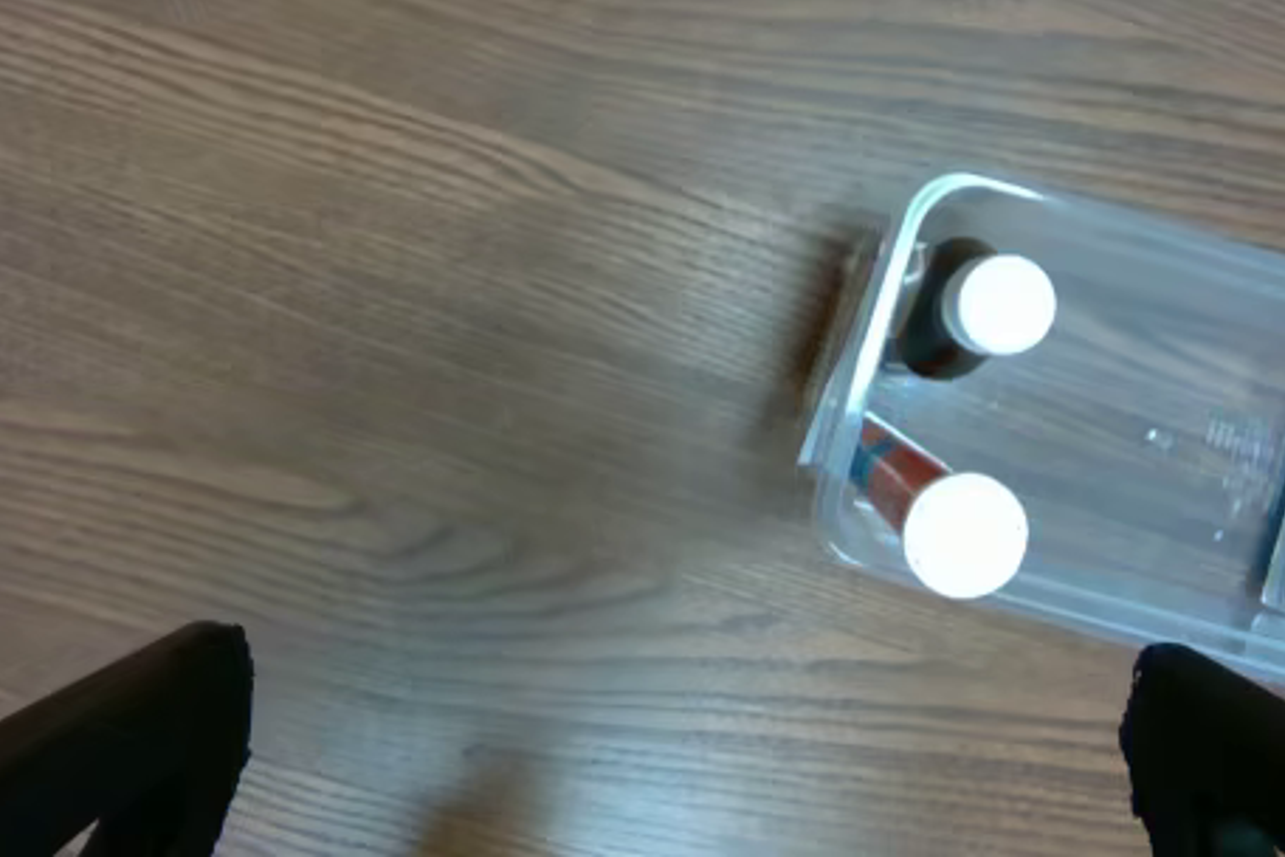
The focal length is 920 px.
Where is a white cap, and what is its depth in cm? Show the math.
Position in the image: (967, 517)
Endpoints: (903, 537), (1027, 537)
Apparent size = 1027 - 903 = 124 px
True size: about 3.4 cm
Depth = focal length * true size / apparent size = 920 * 3.4 / 124 = 25.2 cm
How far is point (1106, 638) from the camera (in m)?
0.400
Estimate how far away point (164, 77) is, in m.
0.368
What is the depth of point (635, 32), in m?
0.376
